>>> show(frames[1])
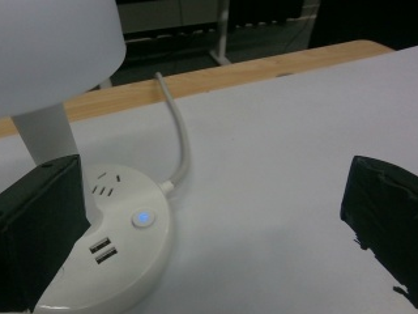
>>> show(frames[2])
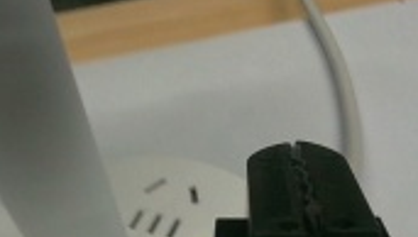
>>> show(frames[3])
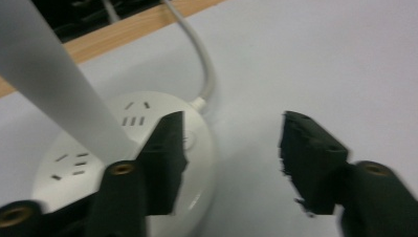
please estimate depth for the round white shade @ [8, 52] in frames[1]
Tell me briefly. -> Around 8.1 cm.
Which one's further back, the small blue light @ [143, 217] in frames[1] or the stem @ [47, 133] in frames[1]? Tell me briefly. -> Farther: the small blue light
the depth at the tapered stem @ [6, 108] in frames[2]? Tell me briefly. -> About 9.2 cm.
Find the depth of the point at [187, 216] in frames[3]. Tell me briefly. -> Estimated at 12.5 cm.
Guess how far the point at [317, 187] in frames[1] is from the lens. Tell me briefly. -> Roughly 26.1 cm from the viewpoint.
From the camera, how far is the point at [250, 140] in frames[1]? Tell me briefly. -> The depth is 30.5 cm.
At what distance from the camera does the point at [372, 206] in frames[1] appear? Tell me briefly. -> The depth is 8.2 cm.
